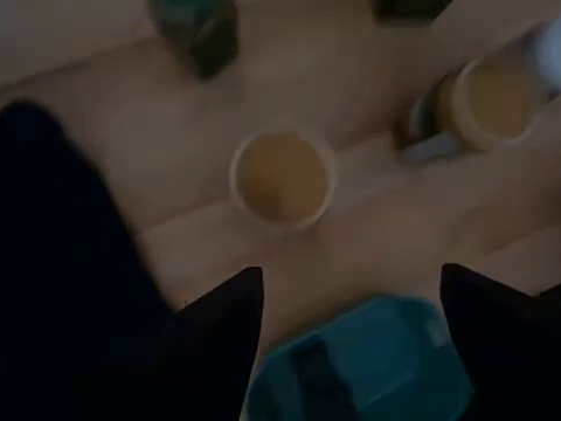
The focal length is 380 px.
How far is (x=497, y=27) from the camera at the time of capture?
327 millimetres

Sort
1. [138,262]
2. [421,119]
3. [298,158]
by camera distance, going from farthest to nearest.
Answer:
[138,262], [421,119], [298,158]

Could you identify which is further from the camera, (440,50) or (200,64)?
(440,50)

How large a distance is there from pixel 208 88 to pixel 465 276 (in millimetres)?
271

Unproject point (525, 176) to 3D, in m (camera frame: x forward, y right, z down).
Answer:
(0.331, 0.229, -0.032)

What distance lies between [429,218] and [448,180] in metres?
0.038

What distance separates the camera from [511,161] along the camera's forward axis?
0.330 metres

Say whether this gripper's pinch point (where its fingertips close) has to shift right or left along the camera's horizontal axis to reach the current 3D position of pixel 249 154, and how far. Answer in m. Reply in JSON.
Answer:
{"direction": "left", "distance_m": 0.037}

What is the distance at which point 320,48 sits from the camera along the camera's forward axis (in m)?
0.317

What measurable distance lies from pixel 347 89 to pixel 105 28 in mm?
195

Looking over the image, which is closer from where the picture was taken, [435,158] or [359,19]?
[435,158]

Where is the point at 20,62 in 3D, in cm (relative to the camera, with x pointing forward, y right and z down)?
(30.2, -19.4, -11.1)

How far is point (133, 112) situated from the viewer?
30.8 cm

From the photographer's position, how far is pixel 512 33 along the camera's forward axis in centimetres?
32.8

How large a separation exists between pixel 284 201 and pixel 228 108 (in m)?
0.139

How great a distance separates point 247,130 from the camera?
0.314 m

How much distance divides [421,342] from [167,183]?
24.8 cm

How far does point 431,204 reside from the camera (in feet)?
1.068

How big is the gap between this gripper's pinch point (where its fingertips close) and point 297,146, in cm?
11.4

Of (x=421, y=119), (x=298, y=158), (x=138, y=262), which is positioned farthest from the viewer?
(x=138, y=262)

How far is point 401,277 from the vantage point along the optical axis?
1.068ft

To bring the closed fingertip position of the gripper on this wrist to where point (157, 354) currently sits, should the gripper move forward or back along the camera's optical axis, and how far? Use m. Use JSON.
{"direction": "back", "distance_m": 0.050}

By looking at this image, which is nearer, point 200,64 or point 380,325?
point 200,64

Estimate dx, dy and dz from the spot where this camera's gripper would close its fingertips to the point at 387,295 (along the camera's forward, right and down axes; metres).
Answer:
(0.216, 0.073, 0.054)

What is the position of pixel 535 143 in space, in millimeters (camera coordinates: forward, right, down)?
(331, 239, -63)

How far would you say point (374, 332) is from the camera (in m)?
0.319

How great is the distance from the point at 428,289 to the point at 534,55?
0.658 ft
